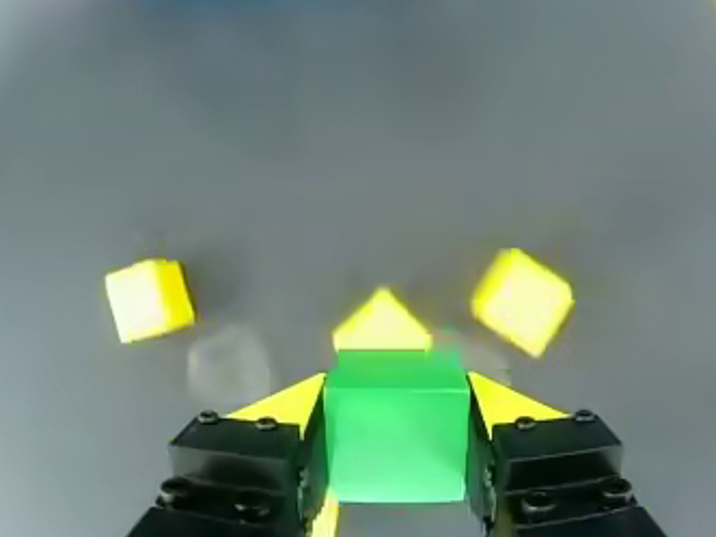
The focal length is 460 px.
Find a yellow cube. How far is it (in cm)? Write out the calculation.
Pixel: (520, 300)
Edge pixels: (499, 335), (544, 267)
Size in the image = sqrt((544 - 499)^2 + (335 - 267)^2) = 82 px
Real size: about 3.3 cm
Distance = focal length * real size / size in the image = 460 * 3.3 / 82 = 18.5 cm
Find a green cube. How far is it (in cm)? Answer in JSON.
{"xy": [395, 404], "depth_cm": 11.0}
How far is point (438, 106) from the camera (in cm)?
21.6
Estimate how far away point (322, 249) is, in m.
0.21
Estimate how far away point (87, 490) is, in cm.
18.5
